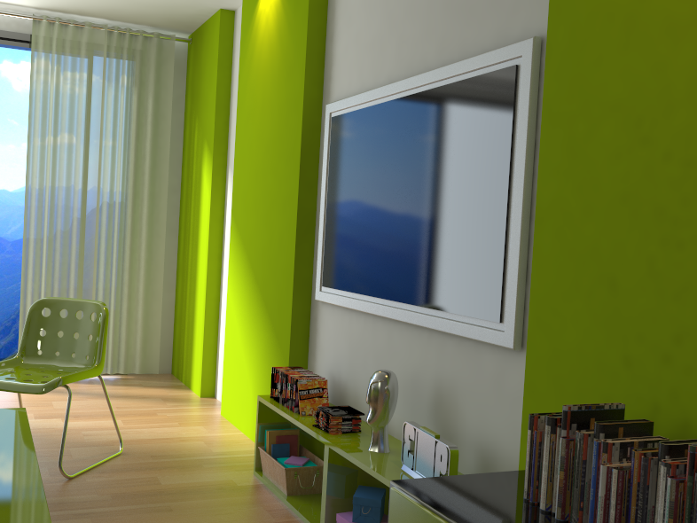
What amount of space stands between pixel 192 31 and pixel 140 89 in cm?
60

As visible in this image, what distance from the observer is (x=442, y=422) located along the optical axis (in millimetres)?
2785

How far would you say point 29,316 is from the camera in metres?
3.93

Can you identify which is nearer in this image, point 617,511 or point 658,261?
point 617,511

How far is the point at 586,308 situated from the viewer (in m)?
2.02

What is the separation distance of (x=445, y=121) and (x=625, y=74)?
36.0 inches

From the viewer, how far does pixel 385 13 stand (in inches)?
130

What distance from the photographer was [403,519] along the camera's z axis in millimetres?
1793

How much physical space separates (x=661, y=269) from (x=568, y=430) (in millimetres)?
434

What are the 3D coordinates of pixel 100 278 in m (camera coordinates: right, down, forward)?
(-1.84, 0.13, 5.74)

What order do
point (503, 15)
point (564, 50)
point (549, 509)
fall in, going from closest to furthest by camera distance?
1. point (549, 509)
2. point (564, 50)
3. point (503, 15)

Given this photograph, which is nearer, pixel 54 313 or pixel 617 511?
pixel 617 511

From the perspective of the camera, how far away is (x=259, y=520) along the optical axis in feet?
10.3

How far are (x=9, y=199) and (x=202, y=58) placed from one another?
680cm

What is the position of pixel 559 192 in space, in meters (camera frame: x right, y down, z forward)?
(0.56, -0.18, 2.13)

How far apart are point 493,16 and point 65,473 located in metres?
2.59

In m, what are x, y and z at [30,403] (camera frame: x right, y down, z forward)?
(-1.99, 0.89, 4.82)

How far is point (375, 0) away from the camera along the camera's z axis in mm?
3387

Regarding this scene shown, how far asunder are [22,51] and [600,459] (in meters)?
11.4

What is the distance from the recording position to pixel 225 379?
4.80m

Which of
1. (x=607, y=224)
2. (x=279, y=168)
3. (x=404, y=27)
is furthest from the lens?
(x=279, y=168)

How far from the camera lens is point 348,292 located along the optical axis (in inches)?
136

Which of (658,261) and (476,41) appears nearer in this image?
(658,261)
